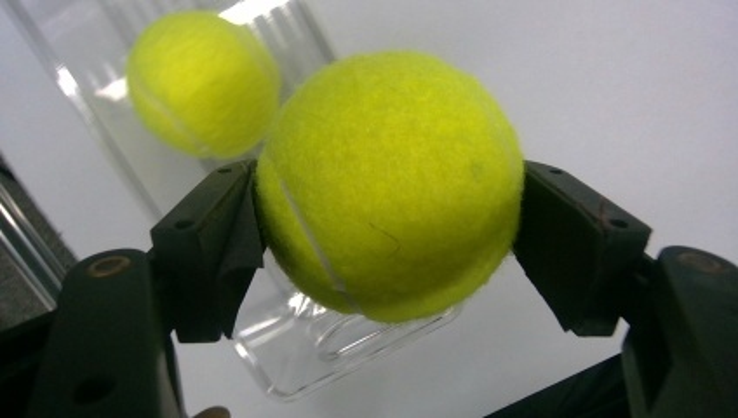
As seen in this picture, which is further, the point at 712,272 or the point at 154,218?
the point at 154,218

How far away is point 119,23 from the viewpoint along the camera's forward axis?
0.210 metres

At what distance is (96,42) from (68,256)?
13.1cm

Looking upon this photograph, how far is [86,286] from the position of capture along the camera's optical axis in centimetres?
6.7

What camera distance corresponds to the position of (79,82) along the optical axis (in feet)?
0.705

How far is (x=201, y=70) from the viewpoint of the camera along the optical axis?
0.155 metres

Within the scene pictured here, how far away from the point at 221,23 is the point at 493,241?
0.147 m

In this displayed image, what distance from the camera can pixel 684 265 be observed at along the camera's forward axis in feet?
0.231

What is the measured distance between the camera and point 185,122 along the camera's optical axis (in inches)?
6.39

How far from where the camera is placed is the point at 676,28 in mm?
221

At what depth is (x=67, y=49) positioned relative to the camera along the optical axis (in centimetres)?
21.1

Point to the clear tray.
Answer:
(340,347)

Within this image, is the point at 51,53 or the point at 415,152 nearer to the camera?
the point at 415,152

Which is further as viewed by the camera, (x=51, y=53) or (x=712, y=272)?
(x=51, y=53)

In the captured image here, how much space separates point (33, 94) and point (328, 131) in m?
0.231

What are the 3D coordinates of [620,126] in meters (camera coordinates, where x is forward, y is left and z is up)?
(0.231, -0.155, 0.051)

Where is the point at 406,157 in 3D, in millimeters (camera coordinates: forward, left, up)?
(79, -8, 11)

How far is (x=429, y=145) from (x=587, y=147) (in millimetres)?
198
